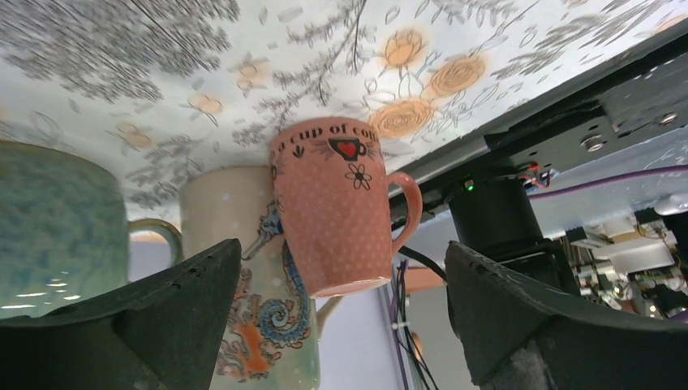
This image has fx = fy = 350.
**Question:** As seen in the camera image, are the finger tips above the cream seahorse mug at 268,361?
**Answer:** yes

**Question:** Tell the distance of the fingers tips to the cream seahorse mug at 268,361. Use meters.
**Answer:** roughly 0.091 meters

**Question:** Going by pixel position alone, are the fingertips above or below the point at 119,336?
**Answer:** above

